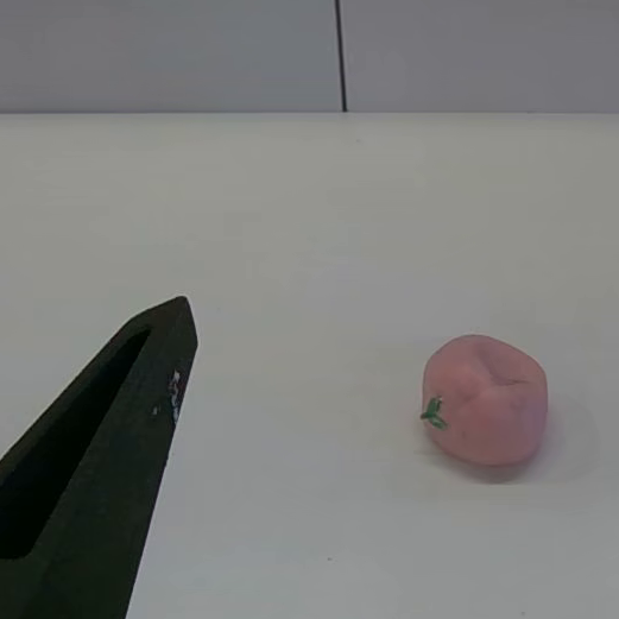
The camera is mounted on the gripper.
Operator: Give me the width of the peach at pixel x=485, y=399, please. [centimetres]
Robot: 5.3 centimeters
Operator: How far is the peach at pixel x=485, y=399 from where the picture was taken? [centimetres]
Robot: 30.8 centimeters
